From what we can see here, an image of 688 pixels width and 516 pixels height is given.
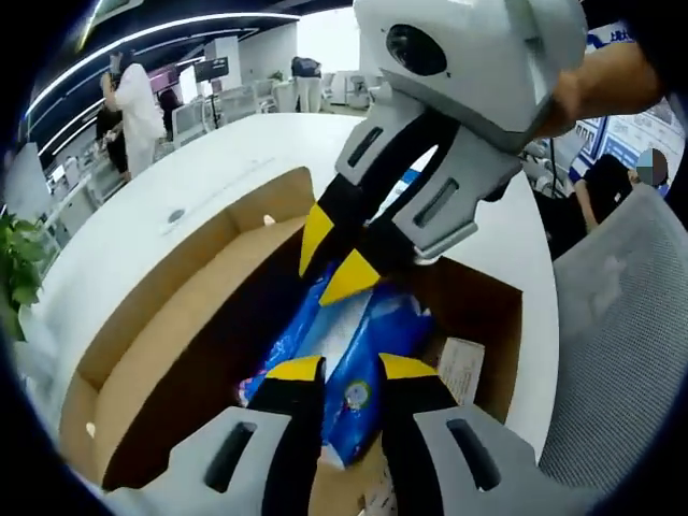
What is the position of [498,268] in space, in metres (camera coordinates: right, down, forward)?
(0.181, 0.015, 0.241)

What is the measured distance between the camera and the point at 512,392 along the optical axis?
73mm

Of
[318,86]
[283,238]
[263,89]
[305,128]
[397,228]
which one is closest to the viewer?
[397,228]

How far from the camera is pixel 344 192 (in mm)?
117

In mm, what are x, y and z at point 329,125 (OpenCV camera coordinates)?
(-73, -415, 637)

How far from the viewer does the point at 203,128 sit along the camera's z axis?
1.839 metres

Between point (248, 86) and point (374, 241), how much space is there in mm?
3233

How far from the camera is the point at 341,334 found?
0.127 meters

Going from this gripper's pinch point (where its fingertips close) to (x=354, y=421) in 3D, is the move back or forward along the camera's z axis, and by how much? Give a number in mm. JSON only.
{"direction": "back", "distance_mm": 19}

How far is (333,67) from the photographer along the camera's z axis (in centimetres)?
377.7

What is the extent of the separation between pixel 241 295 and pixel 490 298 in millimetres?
152

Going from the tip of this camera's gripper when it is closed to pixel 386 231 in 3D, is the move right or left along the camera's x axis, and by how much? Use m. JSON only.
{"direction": "right", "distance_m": 0.018}

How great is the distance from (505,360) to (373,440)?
107 mm

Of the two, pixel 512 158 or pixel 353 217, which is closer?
pixel 512 158

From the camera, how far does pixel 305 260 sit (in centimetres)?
13.4

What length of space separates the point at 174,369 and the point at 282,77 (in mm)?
5137

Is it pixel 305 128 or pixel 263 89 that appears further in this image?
pixel 263 89

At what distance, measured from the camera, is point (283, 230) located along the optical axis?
0.536ft

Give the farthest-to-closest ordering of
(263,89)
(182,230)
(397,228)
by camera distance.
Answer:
(263,89) → (182,230) → (397,228)

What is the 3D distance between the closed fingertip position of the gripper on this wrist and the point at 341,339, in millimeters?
5

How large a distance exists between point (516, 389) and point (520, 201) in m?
0.368

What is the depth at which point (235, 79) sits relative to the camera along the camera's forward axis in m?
4.050

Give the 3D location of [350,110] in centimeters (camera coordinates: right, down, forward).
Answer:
(-3.2, -295.7, 394.8)

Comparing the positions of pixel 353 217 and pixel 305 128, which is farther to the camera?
pixel 305 128

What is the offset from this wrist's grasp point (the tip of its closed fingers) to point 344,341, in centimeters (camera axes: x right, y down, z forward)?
(-0.2, -0.2, 0.0)

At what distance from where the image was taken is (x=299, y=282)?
0.530 feet

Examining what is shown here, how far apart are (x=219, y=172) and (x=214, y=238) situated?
28.6 centimetres
